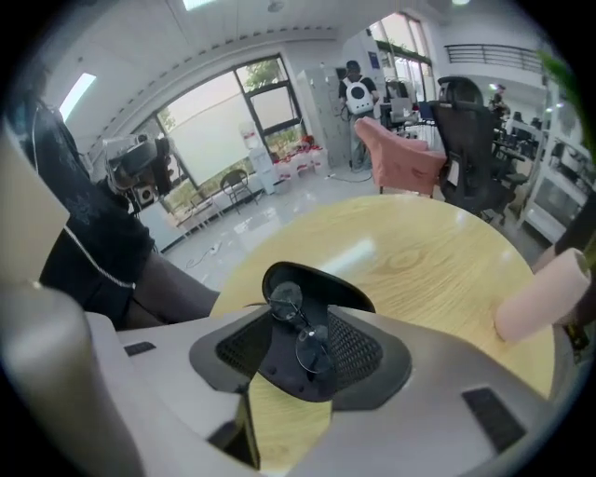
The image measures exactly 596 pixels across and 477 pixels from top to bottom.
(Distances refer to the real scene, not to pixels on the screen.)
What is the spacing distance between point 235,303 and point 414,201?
1.427ft

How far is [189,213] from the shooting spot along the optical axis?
2451 millimetres

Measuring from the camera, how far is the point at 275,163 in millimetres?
2463

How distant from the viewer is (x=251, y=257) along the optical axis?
0.313 meters

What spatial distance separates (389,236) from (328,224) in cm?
13.0

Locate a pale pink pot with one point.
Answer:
(546, 299)

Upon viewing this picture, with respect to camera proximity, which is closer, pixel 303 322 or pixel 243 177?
pixel 303 322

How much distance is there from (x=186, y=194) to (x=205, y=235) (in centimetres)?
100.9

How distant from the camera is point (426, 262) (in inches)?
6.68

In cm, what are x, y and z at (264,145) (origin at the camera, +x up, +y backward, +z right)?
(187.6, -251.3, -68.4)

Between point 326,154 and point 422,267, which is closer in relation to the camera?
point 422,267

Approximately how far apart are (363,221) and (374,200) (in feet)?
0.262

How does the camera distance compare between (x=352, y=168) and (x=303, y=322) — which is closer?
(x=303, y=322)

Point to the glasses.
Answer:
[301,326]

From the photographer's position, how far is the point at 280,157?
266.9 cm

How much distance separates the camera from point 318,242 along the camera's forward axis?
0.913 ft

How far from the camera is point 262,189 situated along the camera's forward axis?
2605mm

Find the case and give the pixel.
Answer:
(279, 365)

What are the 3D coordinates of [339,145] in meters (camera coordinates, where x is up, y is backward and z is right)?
(1.756, -2.335, 0.771)

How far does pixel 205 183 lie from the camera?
2439mm
